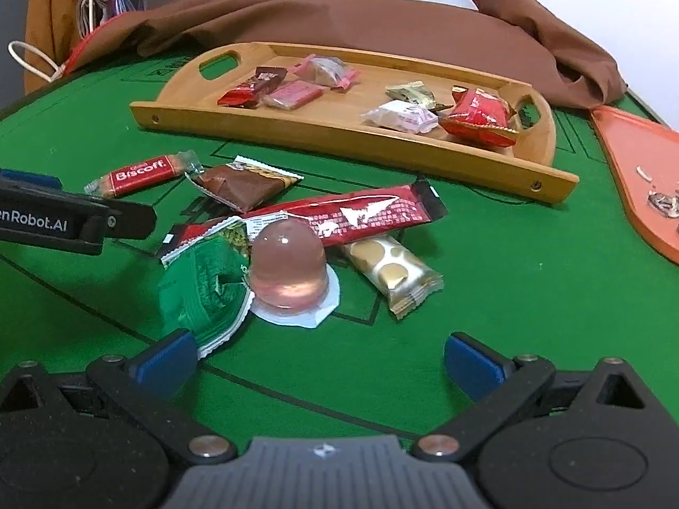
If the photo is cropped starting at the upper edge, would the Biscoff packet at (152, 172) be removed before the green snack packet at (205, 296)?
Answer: Yes.
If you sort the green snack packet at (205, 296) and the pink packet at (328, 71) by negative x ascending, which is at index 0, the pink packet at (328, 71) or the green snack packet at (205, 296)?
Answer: The pink packet.
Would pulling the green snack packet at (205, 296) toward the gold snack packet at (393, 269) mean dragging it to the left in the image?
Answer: No.
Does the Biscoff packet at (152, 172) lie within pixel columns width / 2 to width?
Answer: No.
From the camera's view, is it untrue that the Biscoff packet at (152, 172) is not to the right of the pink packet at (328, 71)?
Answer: No.
